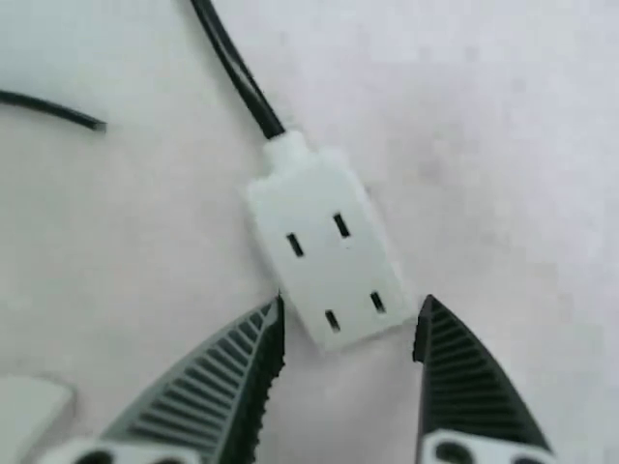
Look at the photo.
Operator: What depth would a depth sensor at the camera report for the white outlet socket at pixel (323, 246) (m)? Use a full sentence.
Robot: The camera is separated from the white outlet socket at pixel (323, 246) by 0.112 metres.
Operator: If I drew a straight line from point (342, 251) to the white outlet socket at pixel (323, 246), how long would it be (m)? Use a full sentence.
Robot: A straight line from point (342, 251) to the white outlet socket at pixel (323, 246) would be 0.005 metres long.
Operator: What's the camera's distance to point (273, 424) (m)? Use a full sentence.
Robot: From the viewpoint of this photo, point (273, 424) is 0.136 metres away.
